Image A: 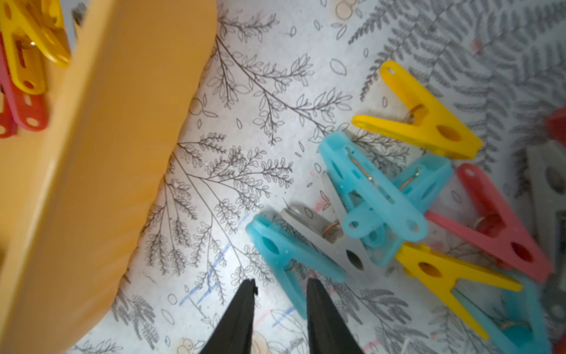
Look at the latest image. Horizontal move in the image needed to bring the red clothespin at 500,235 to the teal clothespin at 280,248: left.
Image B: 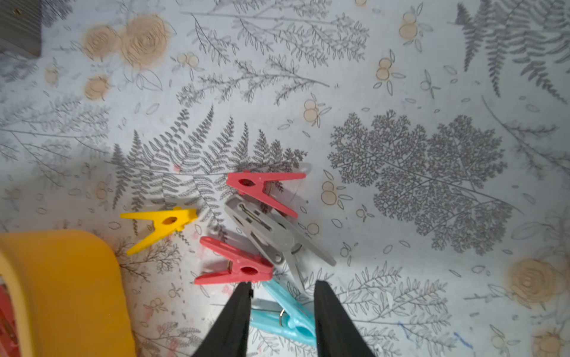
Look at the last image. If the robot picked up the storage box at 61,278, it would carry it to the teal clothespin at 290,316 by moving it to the right in the frame.
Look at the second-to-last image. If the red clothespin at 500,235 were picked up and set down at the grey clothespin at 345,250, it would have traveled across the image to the left.
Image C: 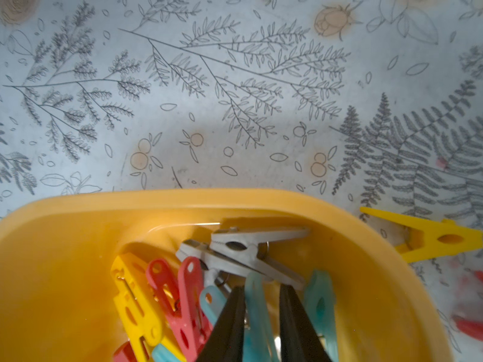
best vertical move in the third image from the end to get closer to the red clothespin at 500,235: up
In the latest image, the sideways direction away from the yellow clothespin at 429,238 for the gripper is left.
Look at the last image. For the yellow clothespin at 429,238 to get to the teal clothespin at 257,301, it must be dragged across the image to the left.
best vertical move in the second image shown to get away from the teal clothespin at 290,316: up
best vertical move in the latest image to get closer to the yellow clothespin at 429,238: up
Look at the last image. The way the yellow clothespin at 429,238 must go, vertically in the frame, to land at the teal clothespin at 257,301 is down.
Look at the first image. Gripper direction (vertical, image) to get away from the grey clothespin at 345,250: down.
